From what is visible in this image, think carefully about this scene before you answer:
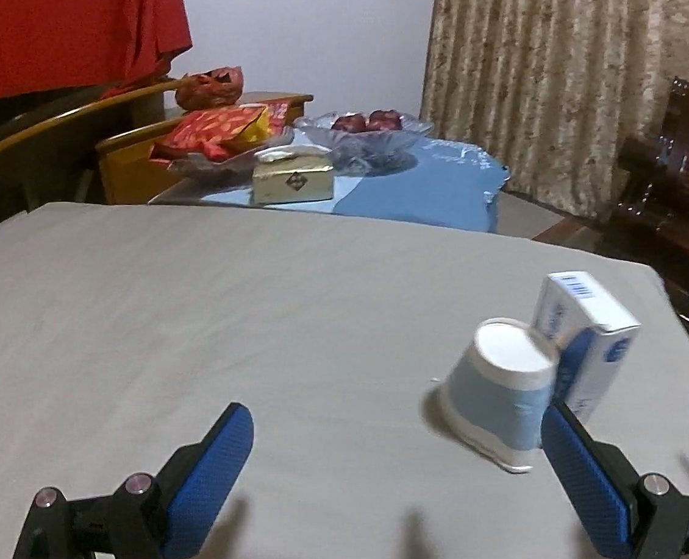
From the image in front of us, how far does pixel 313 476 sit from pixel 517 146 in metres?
2.24

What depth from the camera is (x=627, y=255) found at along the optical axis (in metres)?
1.01

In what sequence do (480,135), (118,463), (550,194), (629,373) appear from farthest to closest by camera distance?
1. (480,135)
2. (550,194)
3. (629,373)
4. (118,463)

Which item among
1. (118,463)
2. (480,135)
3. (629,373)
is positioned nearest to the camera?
(118,463)

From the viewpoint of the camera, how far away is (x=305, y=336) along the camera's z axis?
309 mm

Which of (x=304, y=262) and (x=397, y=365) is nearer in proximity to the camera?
(x=397, y=365)

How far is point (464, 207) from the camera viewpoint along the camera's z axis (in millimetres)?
544

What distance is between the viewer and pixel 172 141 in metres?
0.63

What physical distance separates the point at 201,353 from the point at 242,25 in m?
1.68

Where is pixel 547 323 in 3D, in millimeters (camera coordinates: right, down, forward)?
(120, 25, 199)

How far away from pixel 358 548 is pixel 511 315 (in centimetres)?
24.5

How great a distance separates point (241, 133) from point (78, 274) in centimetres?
35.5

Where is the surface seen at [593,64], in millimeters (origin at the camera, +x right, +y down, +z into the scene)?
(1259, -1203, 1433)

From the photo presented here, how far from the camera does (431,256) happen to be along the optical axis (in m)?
0.41

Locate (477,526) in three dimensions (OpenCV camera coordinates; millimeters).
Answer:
(70, 138, 167)

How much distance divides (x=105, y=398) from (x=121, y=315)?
11.1 centimetres

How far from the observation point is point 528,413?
0.567 ft

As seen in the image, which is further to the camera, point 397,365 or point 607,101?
point 607,101

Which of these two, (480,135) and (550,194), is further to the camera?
(480,135)

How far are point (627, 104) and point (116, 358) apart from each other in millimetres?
2203

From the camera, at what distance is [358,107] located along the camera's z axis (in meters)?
2.06

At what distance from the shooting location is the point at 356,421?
0.777ft

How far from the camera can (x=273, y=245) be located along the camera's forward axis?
1.450 ft
